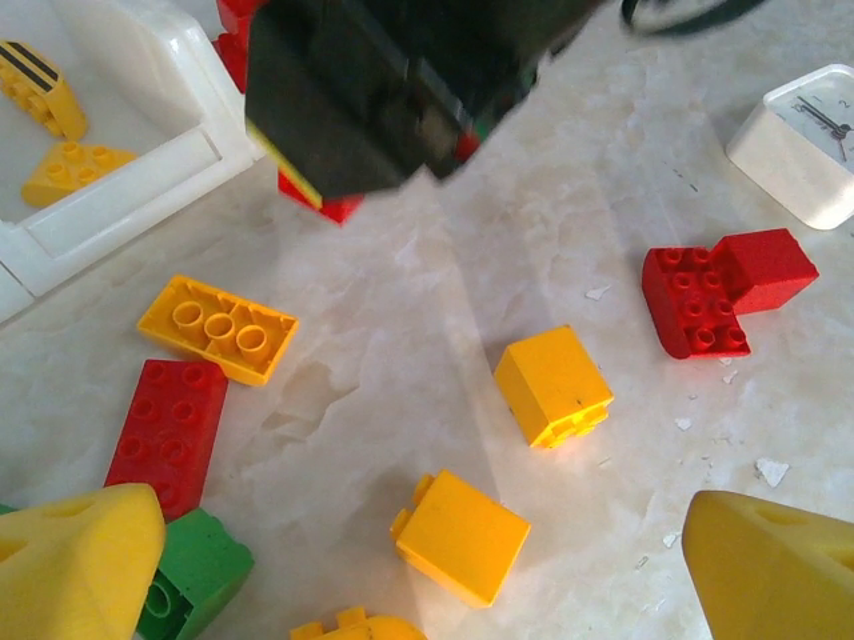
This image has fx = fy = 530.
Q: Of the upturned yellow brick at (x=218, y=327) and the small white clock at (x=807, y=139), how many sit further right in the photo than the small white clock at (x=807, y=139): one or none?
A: none
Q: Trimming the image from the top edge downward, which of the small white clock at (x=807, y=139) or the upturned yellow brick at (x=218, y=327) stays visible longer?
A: the upturned yellow brick
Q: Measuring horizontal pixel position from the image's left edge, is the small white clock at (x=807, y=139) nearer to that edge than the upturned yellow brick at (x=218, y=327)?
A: no
